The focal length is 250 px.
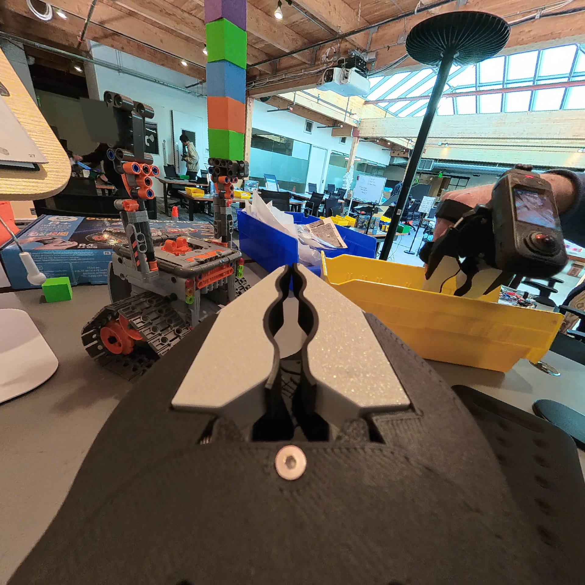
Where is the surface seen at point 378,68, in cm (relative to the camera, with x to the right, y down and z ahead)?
(136.9, -358.1, 391.7)

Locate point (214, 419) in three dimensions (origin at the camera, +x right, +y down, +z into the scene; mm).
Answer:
(-19, 32, 61)

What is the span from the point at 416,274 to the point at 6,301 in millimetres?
560

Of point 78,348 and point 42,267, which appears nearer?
point 78,348

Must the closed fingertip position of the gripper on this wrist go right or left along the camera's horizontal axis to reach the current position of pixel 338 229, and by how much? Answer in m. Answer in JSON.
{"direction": "right", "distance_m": 0.114}

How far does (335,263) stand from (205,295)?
0.20 m

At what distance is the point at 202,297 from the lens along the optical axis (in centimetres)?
29.4

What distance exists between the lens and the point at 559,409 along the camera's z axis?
0.914ft

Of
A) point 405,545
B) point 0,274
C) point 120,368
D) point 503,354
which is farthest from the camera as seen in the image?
point 0,274

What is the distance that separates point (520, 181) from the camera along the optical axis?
0.23 metres

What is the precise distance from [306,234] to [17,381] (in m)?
0.47

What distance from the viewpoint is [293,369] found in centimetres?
25.0

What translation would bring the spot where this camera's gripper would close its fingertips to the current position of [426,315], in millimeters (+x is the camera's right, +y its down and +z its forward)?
(161, 43, 143)

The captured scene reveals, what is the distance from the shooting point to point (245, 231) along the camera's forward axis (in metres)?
0.60

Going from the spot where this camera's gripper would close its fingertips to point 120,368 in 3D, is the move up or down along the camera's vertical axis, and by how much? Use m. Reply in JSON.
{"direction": "down", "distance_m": 0.090}

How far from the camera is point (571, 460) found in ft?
0.66

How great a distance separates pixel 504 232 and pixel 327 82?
482.9 cm

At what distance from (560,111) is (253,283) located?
7.33m

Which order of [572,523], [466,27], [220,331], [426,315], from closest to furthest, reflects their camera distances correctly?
[220,331] < [572,523] < [426,315] < [466,27]

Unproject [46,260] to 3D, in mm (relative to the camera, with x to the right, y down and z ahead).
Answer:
(-342, -45, 342)

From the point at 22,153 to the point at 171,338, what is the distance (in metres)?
0.20

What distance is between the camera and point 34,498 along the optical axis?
0.15 metres

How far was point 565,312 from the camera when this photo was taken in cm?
222.5

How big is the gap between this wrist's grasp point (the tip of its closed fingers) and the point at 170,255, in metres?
0.14

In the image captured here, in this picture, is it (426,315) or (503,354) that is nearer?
(426,315)

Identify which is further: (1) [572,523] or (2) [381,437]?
(1) [572,523]

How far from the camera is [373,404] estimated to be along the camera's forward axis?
0.209 feet
